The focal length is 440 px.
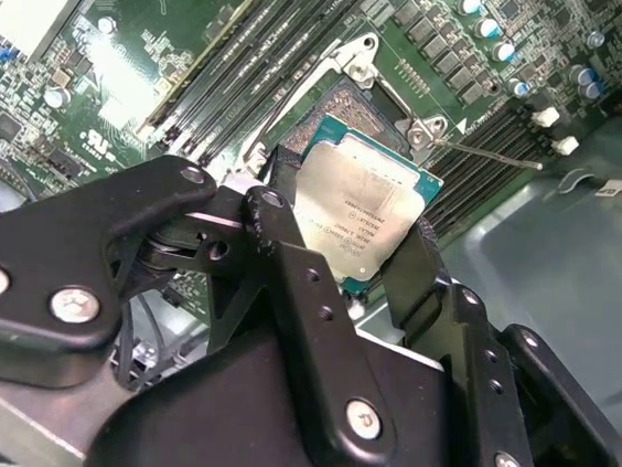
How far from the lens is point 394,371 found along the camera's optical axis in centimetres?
8.7

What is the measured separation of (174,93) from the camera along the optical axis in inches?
8.65

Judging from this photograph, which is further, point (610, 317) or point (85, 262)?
point (610, 317)

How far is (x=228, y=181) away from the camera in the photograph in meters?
0.125

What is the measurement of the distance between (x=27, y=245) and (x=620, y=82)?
27.0 cm

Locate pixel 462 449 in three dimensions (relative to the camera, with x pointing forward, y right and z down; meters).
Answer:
(0.073, 0.025, 0.036)

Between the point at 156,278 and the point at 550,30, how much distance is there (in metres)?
0.218

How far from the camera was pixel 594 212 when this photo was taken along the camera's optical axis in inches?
8.07

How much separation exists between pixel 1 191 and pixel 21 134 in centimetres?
4.5

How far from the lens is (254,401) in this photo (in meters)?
0.066

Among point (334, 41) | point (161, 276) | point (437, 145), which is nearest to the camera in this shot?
point (161, 276)

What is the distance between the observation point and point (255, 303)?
0.304 feet

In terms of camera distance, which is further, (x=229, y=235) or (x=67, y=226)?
(x=229, y=235)

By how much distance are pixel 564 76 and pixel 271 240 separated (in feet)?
0.667

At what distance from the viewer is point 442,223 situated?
257 millimetres

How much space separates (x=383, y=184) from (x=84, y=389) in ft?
0.339

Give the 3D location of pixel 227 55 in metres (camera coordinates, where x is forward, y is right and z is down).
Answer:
(0.212, -0.040, -0.086)

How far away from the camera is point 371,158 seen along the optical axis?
13.8 centimetres

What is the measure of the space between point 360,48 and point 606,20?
12.2 cm

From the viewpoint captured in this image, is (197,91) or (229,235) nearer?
(229,235)

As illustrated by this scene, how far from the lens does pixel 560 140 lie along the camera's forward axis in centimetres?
22.2

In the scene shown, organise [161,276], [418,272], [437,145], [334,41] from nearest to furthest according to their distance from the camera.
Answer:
1. [161,276]
2. [418,272]
3. [334,41]
4. [437,145]

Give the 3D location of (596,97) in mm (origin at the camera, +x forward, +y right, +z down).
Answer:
(218, 146, -69)
